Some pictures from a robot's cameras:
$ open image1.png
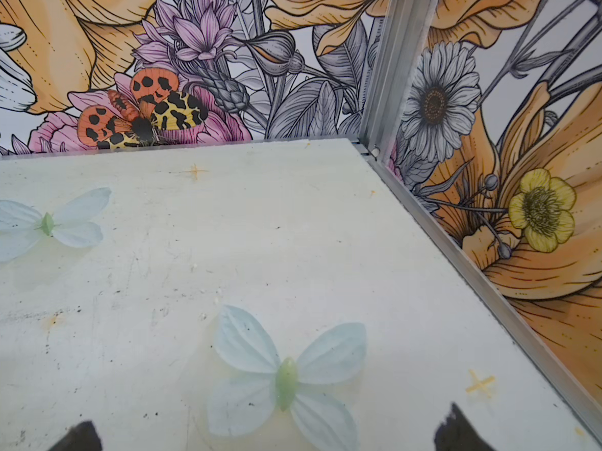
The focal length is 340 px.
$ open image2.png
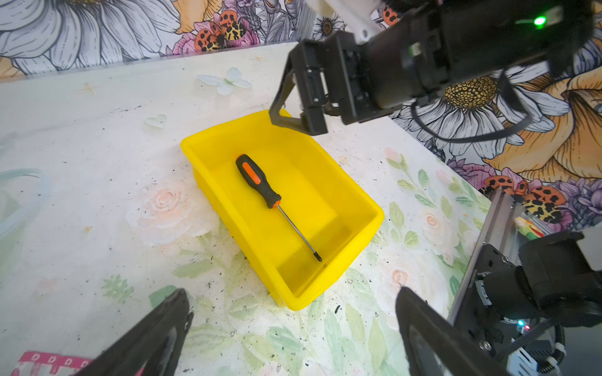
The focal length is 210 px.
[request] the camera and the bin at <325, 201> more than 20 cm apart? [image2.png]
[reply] Yep.
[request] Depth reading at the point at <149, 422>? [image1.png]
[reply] 17.8 cm.
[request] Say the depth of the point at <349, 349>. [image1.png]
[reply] 22.9 cm.
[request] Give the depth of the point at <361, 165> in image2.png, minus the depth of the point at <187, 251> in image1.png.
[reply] 17.3 cm.
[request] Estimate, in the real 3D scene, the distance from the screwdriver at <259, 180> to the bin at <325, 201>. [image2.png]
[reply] 12.1 cm.
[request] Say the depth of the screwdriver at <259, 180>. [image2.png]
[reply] 32.4 cm.
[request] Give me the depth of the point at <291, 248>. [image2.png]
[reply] 30.9 cm.
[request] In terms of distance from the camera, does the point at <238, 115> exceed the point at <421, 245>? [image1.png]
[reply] Yep.
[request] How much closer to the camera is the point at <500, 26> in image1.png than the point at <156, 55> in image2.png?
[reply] 17.2 cm.
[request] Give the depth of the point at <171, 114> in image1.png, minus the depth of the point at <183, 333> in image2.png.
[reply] 32.2 cm.
